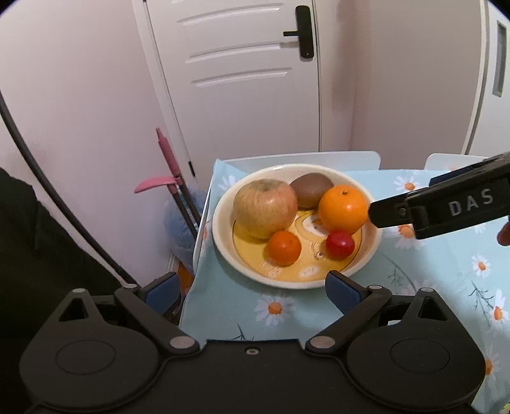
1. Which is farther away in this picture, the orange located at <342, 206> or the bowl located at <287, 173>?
bowl
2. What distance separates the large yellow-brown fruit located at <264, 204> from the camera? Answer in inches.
9.7
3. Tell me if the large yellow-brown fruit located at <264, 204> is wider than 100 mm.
no
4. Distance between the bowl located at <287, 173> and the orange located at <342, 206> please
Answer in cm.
12.0
